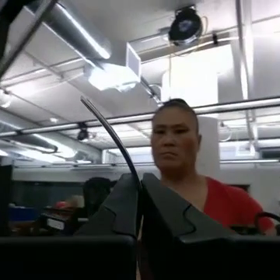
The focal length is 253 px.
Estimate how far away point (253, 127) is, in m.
3.945
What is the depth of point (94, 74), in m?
2.635
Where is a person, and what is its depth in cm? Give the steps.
Position in the image: (188, 167)
Edge pixels: (154, 114), (234, 227)
Apparent size = sqrt((234 - 154)^2 + (227 - 114)^2) = 138 px
True size ≈ 34.5 cm
Depth = focal length * true size / apparent size = 253 * 34.5 / 138 = 63.2 cm
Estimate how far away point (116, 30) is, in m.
2.512
